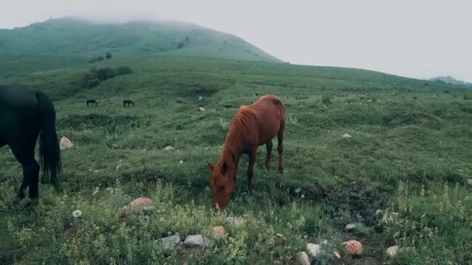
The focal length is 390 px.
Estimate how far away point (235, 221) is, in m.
6.648
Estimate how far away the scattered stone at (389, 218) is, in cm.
717.2
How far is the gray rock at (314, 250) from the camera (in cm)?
590.6
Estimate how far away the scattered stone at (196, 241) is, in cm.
597.9
